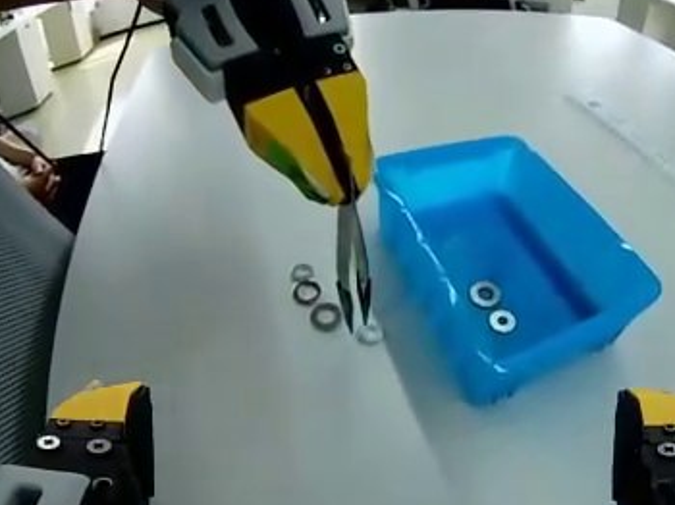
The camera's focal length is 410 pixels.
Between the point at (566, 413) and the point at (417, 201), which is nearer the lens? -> point at (566, 413)
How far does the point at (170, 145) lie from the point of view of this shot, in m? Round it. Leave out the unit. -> 0.40
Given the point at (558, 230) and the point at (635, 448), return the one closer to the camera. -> point at (635, 448)
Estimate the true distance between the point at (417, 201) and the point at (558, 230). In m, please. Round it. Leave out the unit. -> 0.10
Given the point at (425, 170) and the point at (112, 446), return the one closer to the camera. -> point at (112, 446)
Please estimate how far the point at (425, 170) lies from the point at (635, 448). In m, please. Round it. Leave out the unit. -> 0.23
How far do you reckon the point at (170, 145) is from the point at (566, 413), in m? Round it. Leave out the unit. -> 0.42
